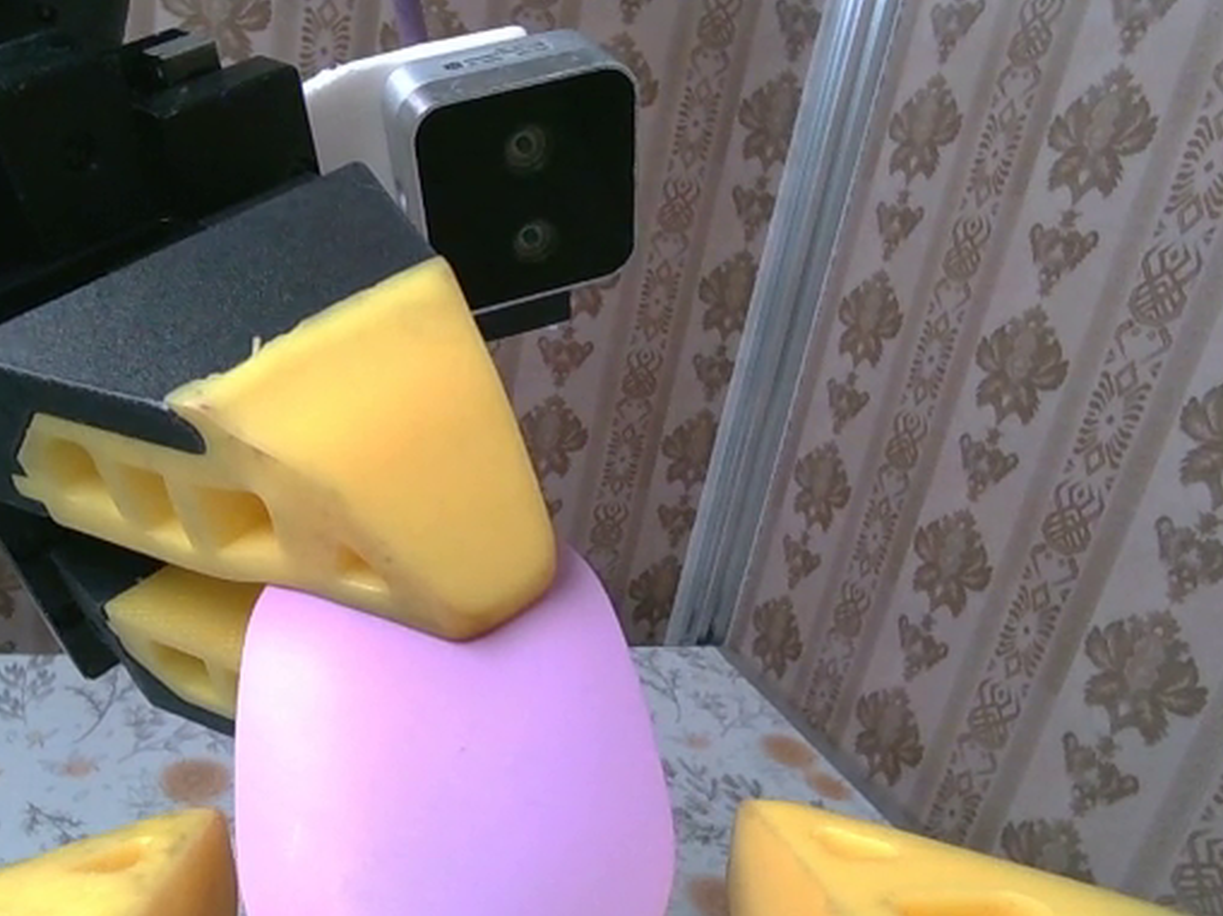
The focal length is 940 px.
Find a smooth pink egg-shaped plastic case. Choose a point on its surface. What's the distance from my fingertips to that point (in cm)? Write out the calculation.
Where the fingertips would meet: at (485, 849), depth ~ 9.3 cm
Smooth pink egg-shaped plastic case: at (457, 823), depth ~ 8.2 cm
Forward = object depth - fingertip depth = 8.2 - 9.3 = -1.1 cm
Right of the fingertips ~ -0.3 cm
Down from the fingertips ~ -0.7 cm
Distance = sqrt(forward**2 + right**2 + down**2) = sqrt((-1.1)**2 + (-0.3)**2 + (-0.7)**2) = 1.3 cm
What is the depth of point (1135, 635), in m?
0.506
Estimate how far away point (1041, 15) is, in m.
0.582
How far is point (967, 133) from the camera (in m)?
0.632
